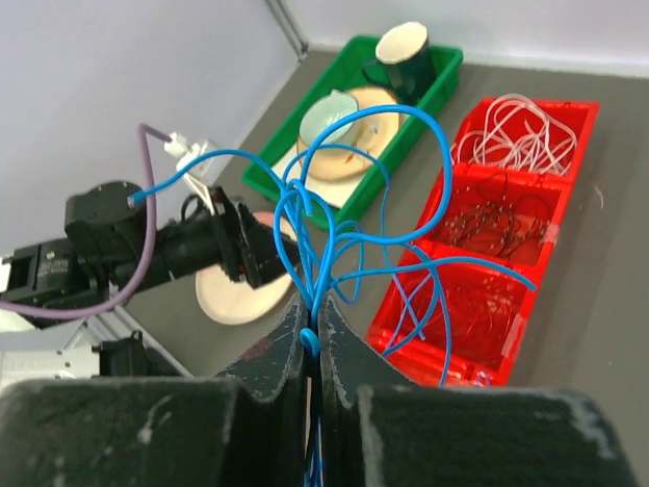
What is the depth value of the point at (162,45)?
A: 143.7 centimeters B: 77.0 centimeters
=> B
Which is farther out, the point at (117,394) or the point at (459,106)?
A: the point at (117,394) B: the point at (459,106)
=> B
Roughly how much farther back than the point at (138,400) is the point at (198,268)?
A: 40.6 centimeters B: 9.7 centimeters C: 19.8 centimeters
=> A
What is the depth value of the point at (369,14)?
A: 80.0 centimeters B: 45.0 centimeters C: 25.4 centimeters
=> A
Camera-to-point at (221,365) range?
A: 64.9 centimeters B: 93.0 centimeters
=> A
